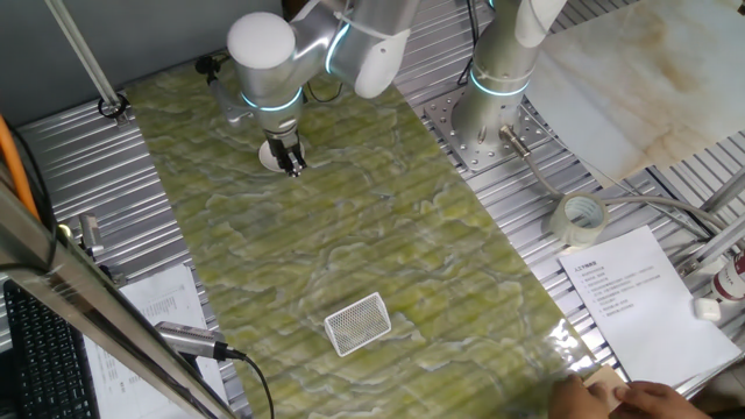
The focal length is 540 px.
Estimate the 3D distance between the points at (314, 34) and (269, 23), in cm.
7.8
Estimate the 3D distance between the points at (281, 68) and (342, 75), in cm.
9.8
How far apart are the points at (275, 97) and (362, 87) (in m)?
0.138
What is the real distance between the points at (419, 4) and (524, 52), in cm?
34.2
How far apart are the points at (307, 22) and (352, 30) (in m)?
0.066
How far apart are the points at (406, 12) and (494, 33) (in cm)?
32.4
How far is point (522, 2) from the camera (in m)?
0.909
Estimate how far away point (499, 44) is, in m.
1.014
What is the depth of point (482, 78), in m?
1.102
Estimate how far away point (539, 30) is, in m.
0.975
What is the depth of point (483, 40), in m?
1.049
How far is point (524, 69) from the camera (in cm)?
106.0
